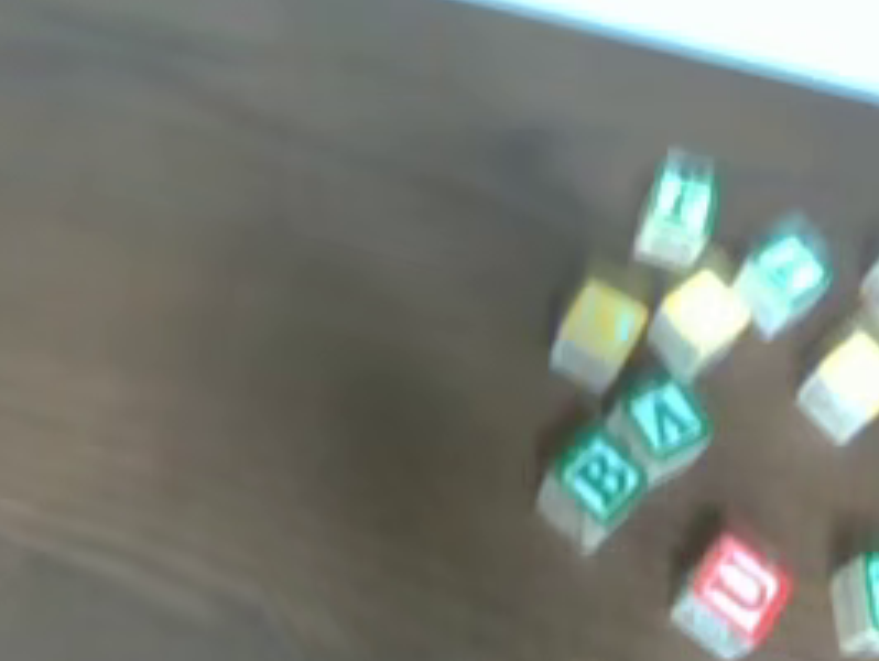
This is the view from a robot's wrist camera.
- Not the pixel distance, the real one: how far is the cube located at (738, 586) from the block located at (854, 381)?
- 4.3 inches
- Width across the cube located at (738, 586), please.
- 1.3 inches
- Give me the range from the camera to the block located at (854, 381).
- 18.1 inches
